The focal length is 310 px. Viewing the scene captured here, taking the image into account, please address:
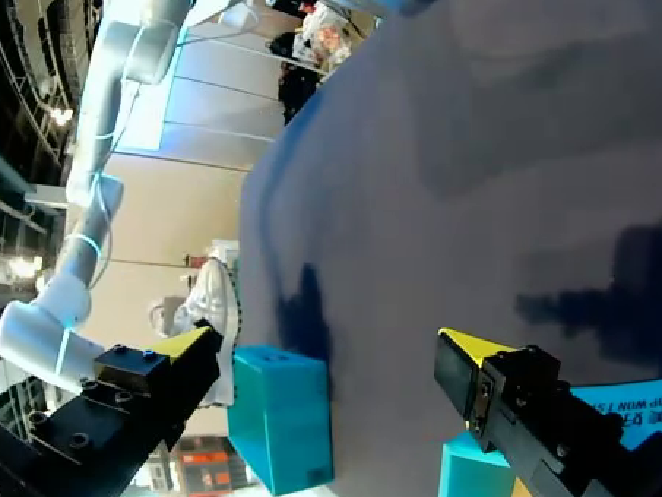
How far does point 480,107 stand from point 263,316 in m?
0.827

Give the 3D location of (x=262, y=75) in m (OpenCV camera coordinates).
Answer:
(-0.678, -1.687, 2.638)

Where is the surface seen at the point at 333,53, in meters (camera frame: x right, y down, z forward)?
(0.027, -1.490, 2.034)

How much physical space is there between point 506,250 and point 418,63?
1.057 feet

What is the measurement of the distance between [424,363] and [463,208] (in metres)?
0.214

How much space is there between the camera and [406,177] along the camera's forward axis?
17.50 inches

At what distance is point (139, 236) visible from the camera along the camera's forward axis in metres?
2.020

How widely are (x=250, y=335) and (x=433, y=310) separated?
2.680 ft

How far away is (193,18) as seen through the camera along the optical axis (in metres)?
0.613

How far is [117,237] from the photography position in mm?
1924

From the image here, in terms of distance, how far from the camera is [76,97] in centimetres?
316.3

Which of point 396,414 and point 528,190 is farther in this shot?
point 396,414

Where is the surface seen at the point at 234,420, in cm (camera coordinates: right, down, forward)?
(-28.5, 52.7, 80.1)

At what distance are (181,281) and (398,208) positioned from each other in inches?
86.87

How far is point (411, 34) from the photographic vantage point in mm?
426

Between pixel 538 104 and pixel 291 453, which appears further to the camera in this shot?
pixel 291 453

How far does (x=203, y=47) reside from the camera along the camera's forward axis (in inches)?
89.98

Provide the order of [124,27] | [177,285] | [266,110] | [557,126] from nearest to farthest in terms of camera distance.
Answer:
[557,126], [124,27], [177,285], [266,110]

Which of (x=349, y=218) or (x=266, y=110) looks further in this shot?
(x=266, y=110)

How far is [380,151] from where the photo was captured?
0.497 meters

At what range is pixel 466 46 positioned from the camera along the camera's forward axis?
333mm

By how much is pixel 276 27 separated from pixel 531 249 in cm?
342.3

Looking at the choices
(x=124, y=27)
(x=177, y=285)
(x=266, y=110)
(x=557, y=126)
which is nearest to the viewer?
(x=557, y=126)
